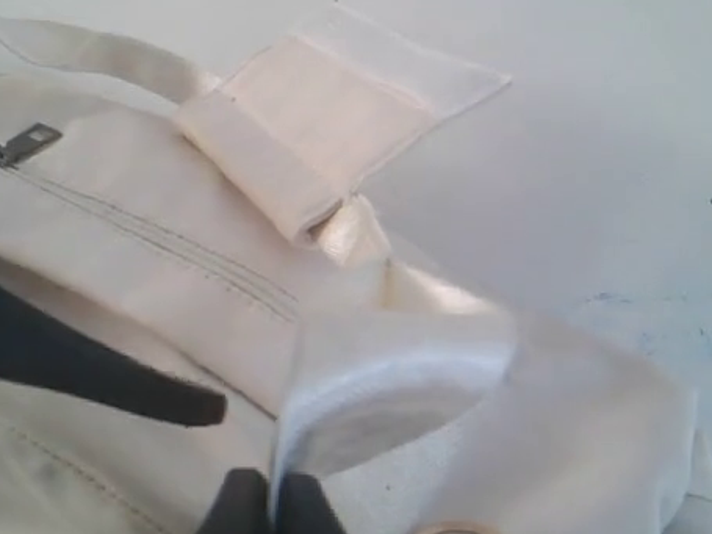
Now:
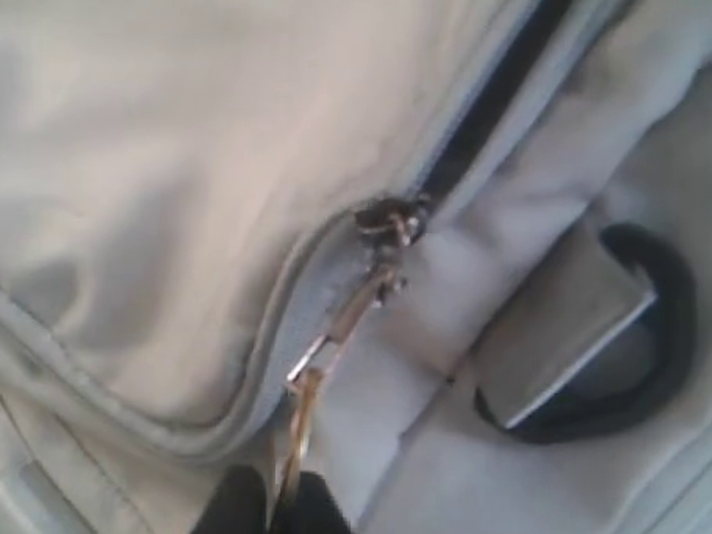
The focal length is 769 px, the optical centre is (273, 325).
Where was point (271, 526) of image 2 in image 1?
on the gripper
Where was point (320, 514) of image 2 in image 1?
on the gripper
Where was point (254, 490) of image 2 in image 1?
on the gripper
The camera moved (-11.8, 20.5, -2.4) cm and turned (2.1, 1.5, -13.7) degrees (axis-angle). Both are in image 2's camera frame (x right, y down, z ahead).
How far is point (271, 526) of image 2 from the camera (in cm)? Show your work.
Match in image 1: it moves with the camera, so can't triangulate
Depth by eye ≈ 10.1 cm
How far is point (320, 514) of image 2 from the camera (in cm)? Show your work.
Match in image 1: it moves with the camera, so can't triangulate
Depth by eye ≈ 10.1 cm
